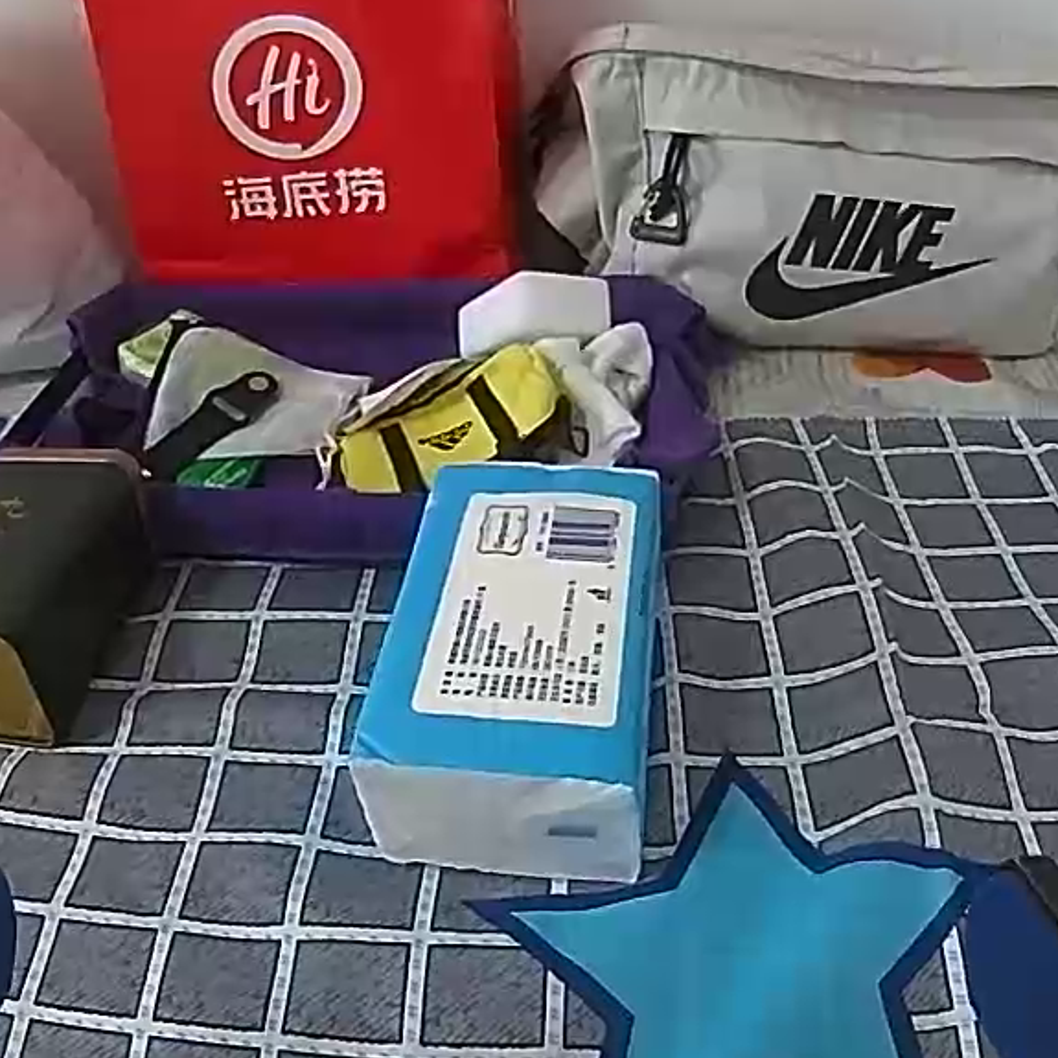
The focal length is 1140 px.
Seen from the camera, does reaching the yellow pouch from its left put the hand between the blue star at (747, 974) and the yellow pouch?
Answer:
no
If you stood in front of the camera, facing it, which way, right or left, would you turn your head to look straight at the blue star?
Answer:
left
If two balls were rolled at equal speed straight from the camera, one to the yellow pouch and one to the blue tissue pack, which object would be hit first, the blue tissue pack or the yellow pouch?
Answer:
the blue tissue pack
Which wording, farther from or closer to, turns 'the yellow pouch is ___ the lens than the blue tissue pack' into a correct statement?
Answer:
farther from
